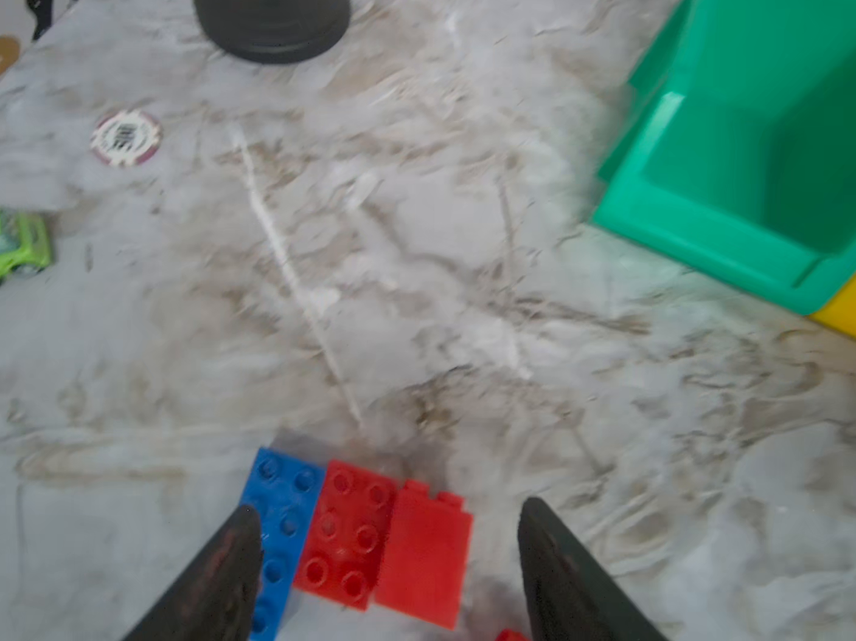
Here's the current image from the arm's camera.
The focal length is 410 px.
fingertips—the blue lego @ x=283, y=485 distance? approximately 97 millimetres
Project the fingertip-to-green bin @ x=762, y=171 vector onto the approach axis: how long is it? approximately 220 millimetres
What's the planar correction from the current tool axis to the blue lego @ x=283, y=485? 45 millimetres left / 62 millimetres down
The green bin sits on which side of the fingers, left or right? right
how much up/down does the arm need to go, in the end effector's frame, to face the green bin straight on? 31 millimetres up
